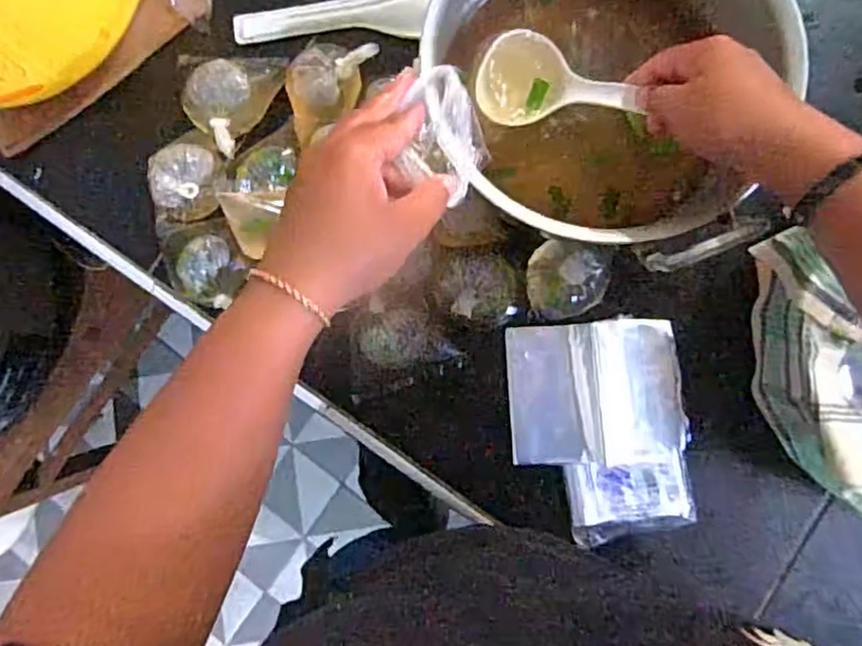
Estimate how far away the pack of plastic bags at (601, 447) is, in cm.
56.5
